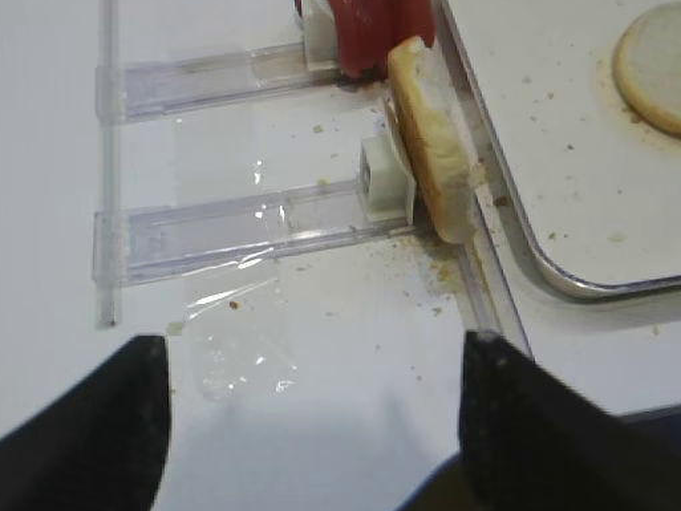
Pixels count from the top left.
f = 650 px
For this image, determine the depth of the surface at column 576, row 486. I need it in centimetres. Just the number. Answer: 7.6
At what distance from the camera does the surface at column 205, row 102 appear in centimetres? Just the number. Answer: 36.2
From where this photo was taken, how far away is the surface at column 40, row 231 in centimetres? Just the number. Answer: 32.4
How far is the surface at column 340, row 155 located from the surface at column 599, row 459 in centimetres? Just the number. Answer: 27.7
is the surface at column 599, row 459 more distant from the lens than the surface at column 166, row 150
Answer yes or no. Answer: no
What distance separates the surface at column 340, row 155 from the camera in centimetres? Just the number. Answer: 34.2
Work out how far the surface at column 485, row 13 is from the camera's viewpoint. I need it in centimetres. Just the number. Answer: 38.4
